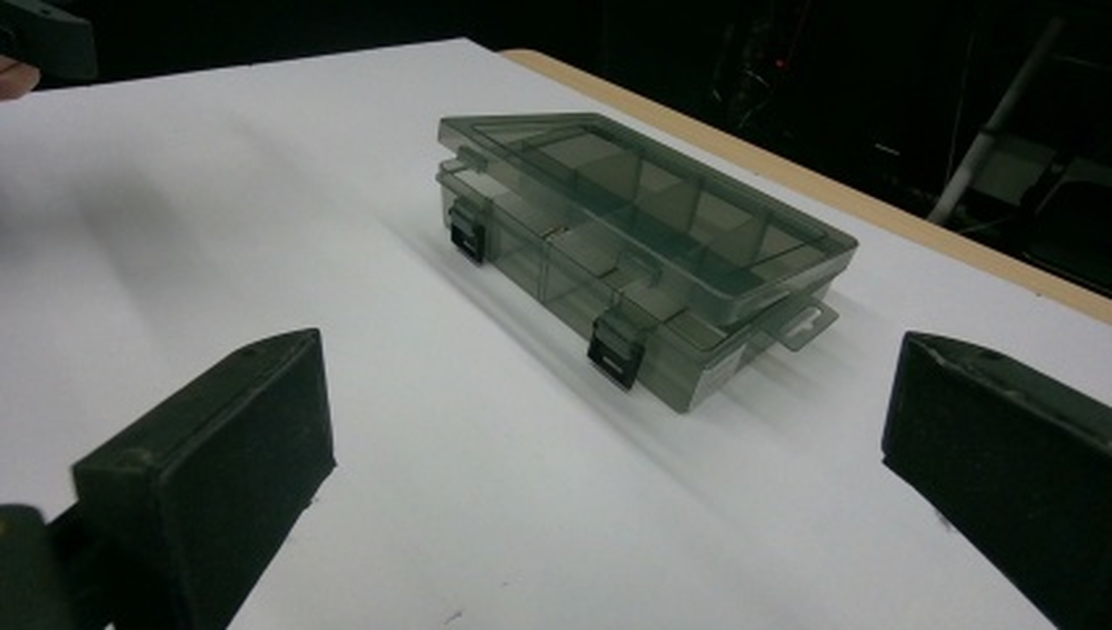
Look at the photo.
**Question:** What does the box measure lengthwise (centimeters)? Round it.
**Answer:** 21 cm.

**Question:** The box — depth (centimeters)? Round it.
**Answer:** 24 cm.

